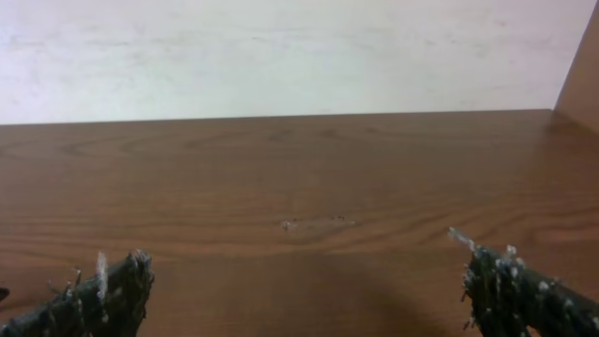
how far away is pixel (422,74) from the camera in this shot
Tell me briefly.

The camera depth at pixel (422,74) is 0.593 meters.

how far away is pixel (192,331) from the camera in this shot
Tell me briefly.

The camera depth at pixel (192,331) is 0.254 meters.

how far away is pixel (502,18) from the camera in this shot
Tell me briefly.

The camera depth at pixel (502,18) is 0.550 meters.

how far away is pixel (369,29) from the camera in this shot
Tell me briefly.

The camera depth at pixel (369,29) is 0.548 meters.

